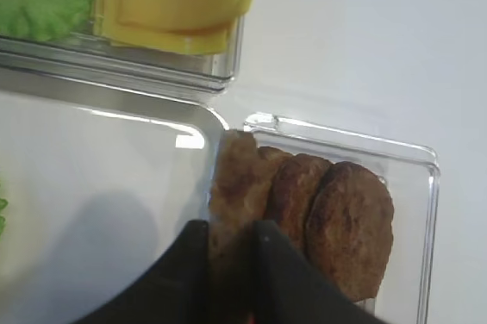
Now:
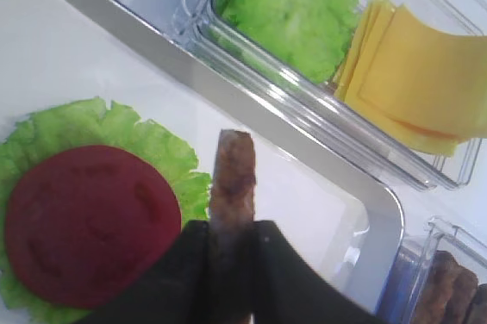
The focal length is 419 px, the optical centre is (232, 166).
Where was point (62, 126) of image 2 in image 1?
out of view
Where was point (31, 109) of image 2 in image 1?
out of view
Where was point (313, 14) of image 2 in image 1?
out of view
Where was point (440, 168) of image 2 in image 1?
[225, 64]
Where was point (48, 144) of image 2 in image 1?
out of view
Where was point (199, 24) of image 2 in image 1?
out of view
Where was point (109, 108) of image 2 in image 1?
out of view
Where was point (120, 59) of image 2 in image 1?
out of view
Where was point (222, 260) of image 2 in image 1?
moved
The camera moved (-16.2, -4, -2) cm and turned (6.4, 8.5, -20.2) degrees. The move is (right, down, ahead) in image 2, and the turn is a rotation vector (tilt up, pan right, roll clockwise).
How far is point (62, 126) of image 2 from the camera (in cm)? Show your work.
In image 1: out of view, so can't triangulate
Depth ~ 22.0 cm
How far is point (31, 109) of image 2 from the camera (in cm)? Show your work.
In image 1: out of view, so can't triangulate
Depth ~ 23.2 cm
